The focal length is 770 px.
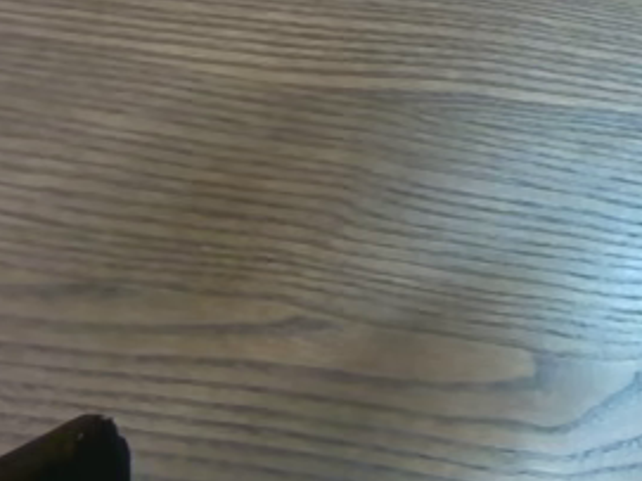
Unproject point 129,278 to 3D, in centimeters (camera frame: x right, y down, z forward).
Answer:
(-6.4, 1.3, 29.0)

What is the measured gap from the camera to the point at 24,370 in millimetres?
296

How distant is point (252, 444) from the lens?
28.1 centimetres

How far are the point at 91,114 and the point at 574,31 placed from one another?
0.175m

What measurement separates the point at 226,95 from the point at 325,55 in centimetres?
3.8

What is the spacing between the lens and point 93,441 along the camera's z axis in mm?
98

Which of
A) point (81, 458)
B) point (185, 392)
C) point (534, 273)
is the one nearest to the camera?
point (81, 458)

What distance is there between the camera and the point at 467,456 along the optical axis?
0.268 m

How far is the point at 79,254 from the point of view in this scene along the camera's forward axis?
293 millimetres

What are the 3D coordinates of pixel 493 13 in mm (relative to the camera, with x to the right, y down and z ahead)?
(62, -83, 269)

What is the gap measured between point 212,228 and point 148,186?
2.7 cm

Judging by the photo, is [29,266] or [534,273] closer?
[534,273]

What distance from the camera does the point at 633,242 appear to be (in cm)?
25.8

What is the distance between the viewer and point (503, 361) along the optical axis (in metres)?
0.266

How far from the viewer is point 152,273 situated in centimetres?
28.9

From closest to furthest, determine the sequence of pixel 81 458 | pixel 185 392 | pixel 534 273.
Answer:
pixel 81 458 → pixel 534 273 → pixel 185 392

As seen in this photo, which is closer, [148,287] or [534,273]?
[534,273]

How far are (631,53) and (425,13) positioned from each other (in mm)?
77

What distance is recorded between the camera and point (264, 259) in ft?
0.925

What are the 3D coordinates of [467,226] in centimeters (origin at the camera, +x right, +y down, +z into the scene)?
(5.2, -0.5, 26.9)

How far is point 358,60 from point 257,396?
0.123 m

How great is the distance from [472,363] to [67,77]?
6.92 inches

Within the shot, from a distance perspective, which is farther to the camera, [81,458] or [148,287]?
[148,287]
